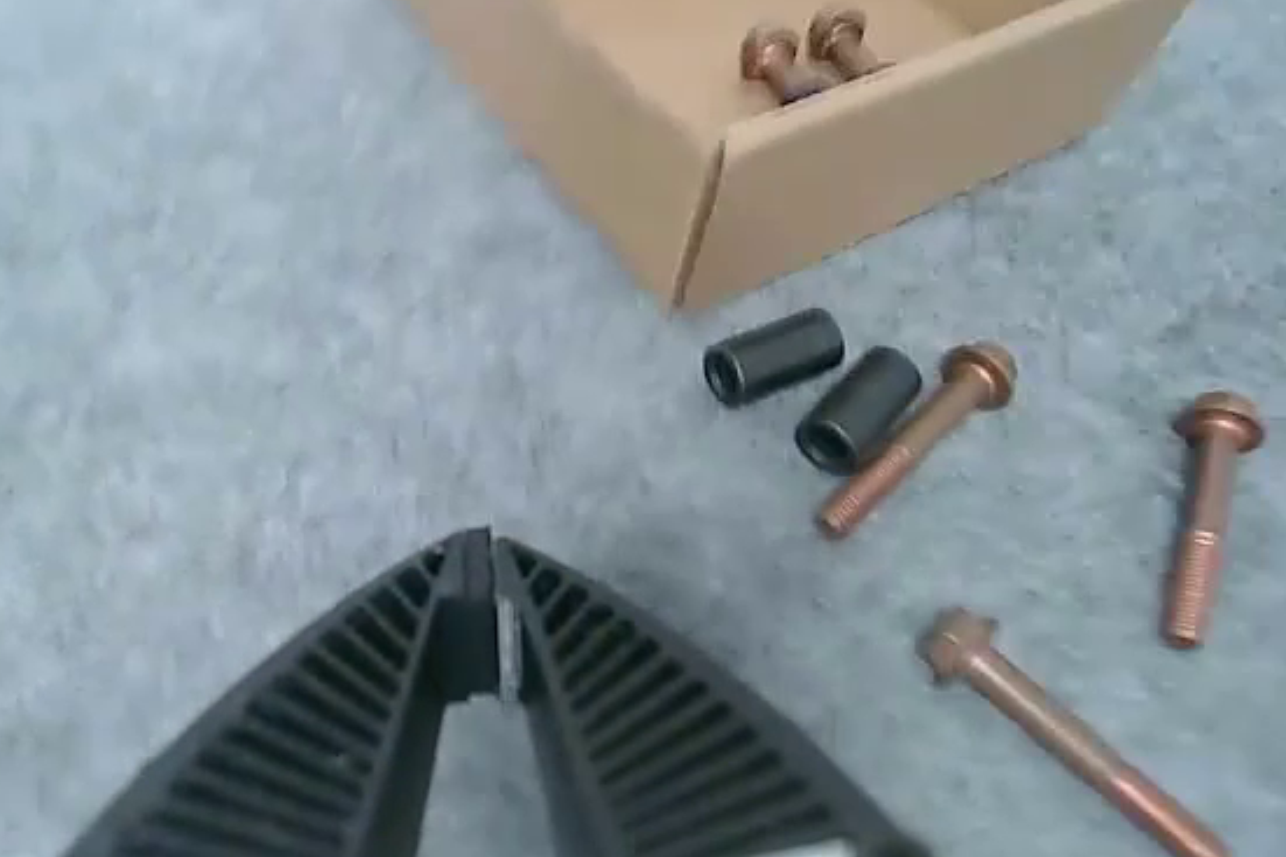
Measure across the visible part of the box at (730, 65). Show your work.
Real size ≈ 21.9 cm
Endpoints: (456, 65), (1140, 65)
Size in the image = 1140 - 456 = 684 px
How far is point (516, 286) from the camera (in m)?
0.302
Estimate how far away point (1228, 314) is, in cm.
32.6
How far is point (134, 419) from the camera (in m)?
0.263
